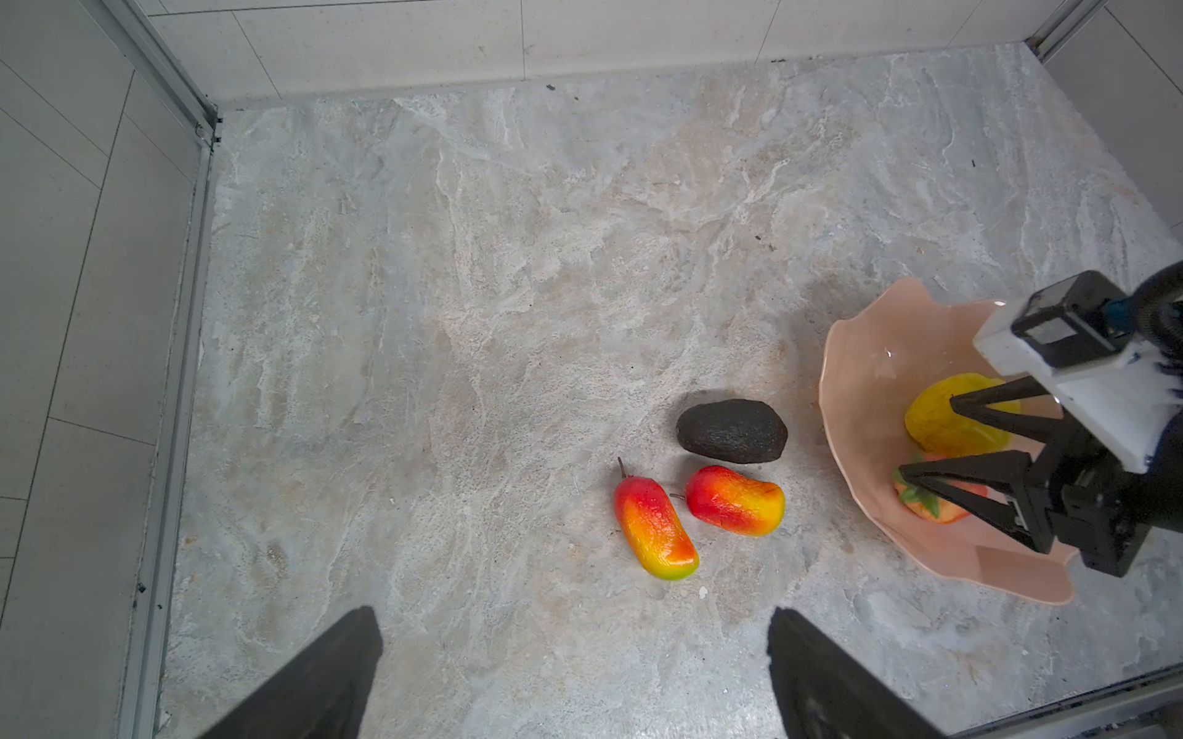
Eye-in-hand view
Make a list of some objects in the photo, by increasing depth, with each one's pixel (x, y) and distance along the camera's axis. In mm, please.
red yellow mango: [648, 520], 321 mm
red yellow mango: [719, 496], 336 mm
dark avocado: [737, 431], 352 mm
pink scalloped bowl: [877, 361], 409 mm

